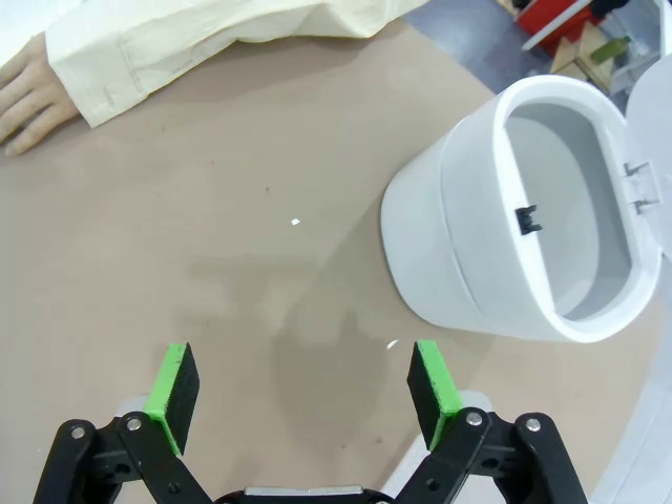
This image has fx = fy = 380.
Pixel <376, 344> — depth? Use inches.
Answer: 10.3 inches
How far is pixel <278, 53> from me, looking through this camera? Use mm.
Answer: 263 millimeters
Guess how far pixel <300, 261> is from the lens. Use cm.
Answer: 25.3 centimeters
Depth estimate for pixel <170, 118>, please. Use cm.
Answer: 23.9 centimeters
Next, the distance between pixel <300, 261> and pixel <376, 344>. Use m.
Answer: 0.078 meters
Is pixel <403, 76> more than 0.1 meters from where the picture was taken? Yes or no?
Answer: yes
